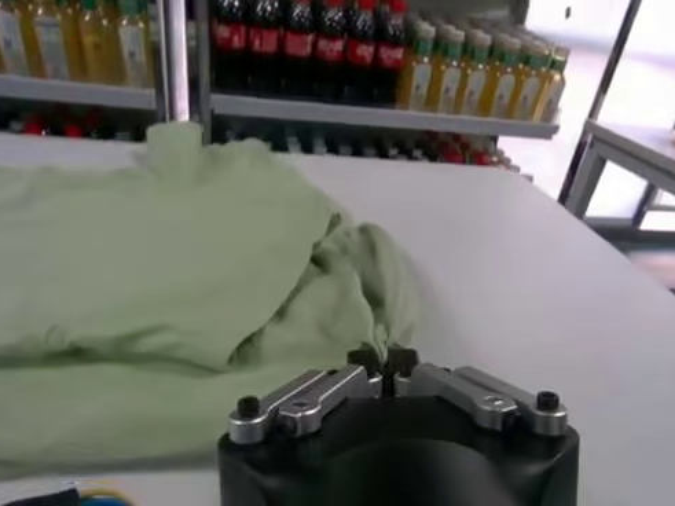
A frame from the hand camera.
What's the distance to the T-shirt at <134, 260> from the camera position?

About 327 mm.

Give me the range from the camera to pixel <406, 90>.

About 1088 mm.

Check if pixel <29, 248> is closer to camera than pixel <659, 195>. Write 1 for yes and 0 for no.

1

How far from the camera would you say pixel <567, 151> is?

About 1808 mm.

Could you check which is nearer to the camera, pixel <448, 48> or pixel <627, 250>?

Pixel <448, 48>.

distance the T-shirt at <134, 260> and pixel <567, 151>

About 1885 mm.

